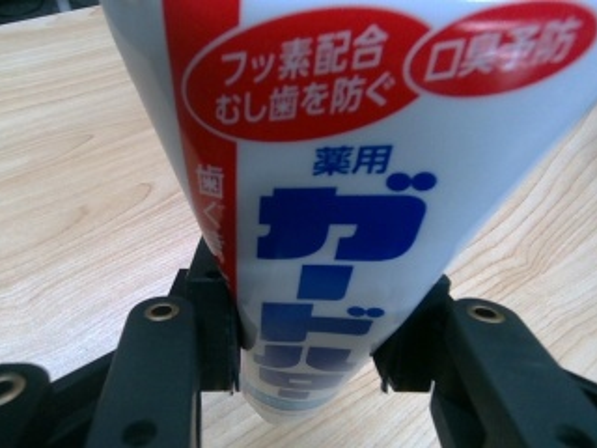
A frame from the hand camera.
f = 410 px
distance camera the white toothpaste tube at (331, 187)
2.0 in, roughly.

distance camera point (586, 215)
11.7 in, roughly.

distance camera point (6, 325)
7.5 in, roughly.

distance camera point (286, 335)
3.1 in, roughly.

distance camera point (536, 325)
9.5 in, roughly.

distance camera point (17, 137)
10.3 in, roughly.

